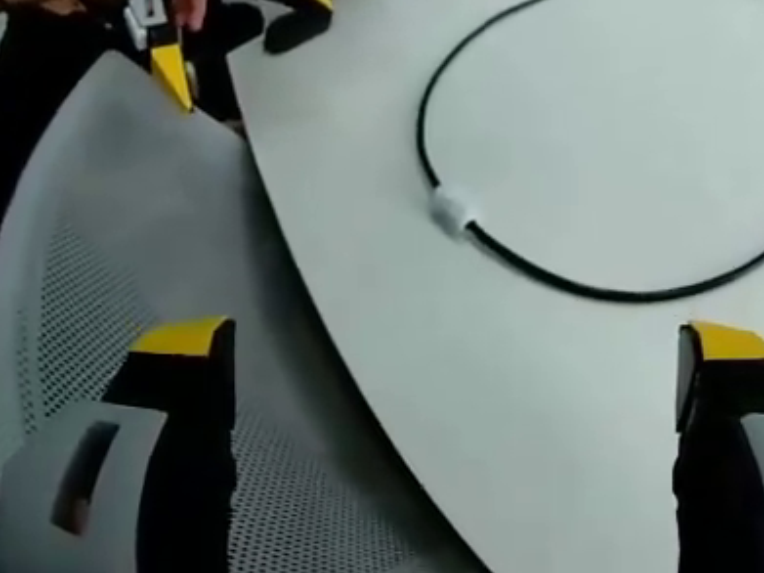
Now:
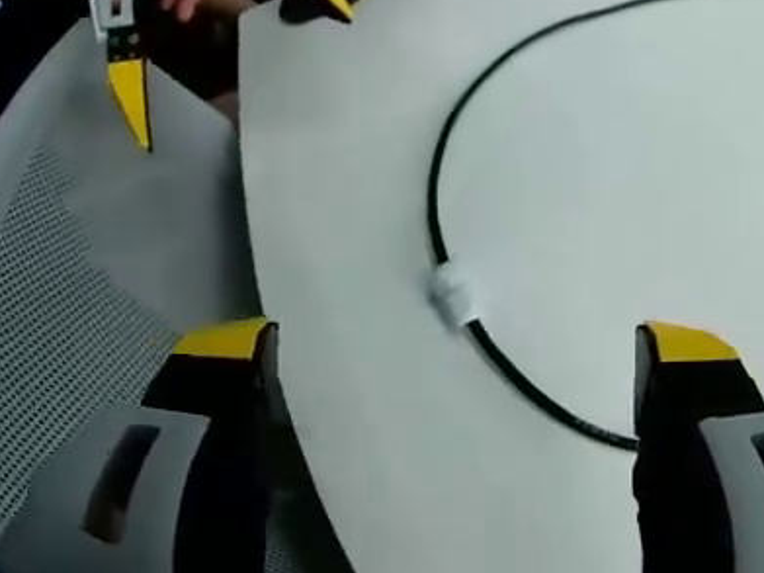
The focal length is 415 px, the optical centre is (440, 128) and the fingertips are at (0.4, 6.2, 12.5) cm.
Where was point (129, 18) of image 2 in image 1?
[162, 18]
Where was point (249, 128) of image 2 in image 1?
[256, 133]
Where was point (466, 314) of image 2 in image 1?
[463, 219]
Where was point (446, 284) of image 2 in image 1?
[442, 199]
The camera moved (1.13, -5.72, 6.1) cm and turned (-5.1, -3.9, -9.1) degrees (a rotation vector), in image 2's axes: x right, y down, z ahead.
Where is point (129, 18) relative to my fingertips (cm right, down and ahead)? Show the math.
In image 1: (162, 18)
Lens distortion: too large to triangulate
Estimated depth ≈ 16.5 cm
Right of the camera ≈ -16.2 cm
Down from the camera ≈ -5.7 cm
Offset = (right, down, depth) − fingertips = (-16.2, -5.7, 16.5) − (0.4, 6.2, 12.5) = (-16.6, -11.9, 4.0) cm
Between the fingers? no
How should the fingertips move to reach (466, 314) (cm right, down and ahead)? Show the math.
In image 1: (463, 219)
Lens distortion: too large to triangulate
Estimated depth ≈ 18.4 cm
Right of the camera ≈ 1.2 cm
Down from the camera ≈ 8.9 cm
Offset = (right, down, depth) − fingertips = (1.2, 8.9, 18.4) − (0.4, 6.2, 12.5) = (0.8, 2.7, 5.9) cm
Between the fingers? no
